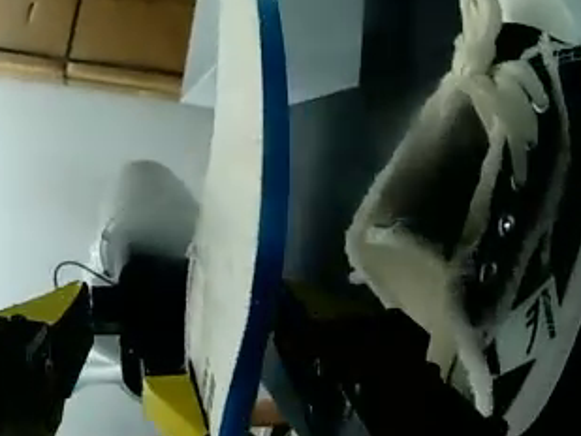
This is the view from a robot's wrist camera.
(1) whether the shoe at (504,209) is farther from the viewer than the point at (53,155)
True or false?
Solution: False
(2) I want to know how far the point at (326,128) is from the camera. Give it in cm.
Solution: About 45.1 centimeters from the camera.
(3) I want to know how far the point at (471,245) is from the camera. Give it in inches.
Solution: 5.0 inches, roughly.
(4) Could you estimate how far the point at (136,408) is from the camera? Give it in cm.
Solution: Estimated at 157.7 centimeters.
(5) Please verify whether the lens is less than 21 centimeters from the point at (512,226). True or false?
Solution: True
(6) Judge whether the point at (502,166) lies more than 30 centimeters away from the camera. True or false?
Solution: False
